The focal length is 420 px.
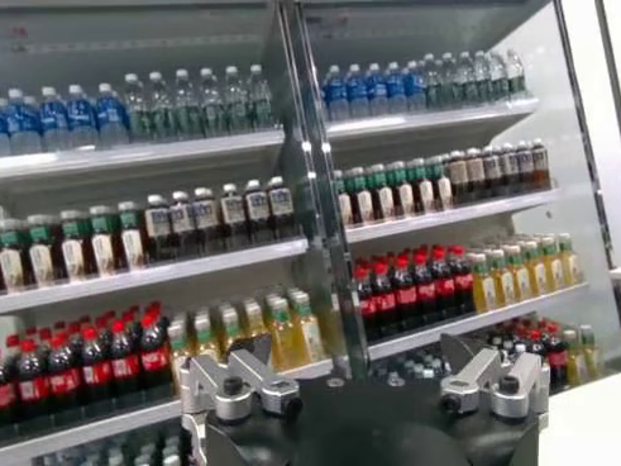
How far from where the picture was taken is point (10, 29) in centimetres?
113.6

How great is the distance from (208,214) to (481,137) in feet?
3.845

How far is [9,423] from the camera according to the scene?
1.044 metres

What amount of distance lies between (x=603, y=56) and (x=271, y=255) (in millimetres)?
2303

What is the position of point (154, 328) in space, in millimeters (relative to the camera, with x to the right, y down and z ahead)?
(-416, 257, 1137)

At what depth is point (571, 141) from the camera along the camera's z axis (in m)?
1.409

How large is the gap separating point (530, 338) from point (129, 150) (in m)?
1.419

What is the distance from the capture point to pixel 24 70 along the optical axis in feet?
4.181

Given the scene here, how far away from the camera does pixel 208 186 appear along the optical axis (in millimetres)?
1488

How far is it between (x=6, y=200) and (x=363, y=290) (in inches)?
45.38

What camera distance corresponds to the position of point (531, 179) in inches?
58.64

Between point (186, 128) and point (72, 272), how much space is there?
0.504m

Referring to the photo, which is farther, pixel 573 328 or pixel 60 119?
pixel 573 328

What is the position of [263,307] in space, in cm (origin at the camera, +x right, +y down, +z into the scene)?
(-14.3, 23.1, 130.4)

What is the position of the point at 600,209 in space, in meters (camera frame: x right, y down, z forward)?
(1.000, -0.080, 1.364)

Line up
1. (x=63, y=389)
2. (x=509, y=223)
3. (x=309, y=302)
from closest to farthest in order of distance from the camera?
(x=63, y=389)
(x=309, y=302)
(x=509, y=223)

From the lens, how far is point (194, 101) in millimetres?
1277

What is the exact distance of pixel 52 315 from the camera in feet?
4.412

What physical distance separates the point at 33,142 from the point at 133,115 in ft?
0.852

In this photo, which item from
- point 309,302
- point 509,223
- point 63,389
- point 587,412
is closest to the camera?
point 587,412

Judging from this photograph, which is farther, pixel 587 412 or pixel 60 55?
pixel 60 55

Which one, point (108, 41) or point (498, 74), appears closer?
point (108, 41)

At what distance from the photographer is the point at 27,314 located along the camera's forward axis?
133.8 centimetres
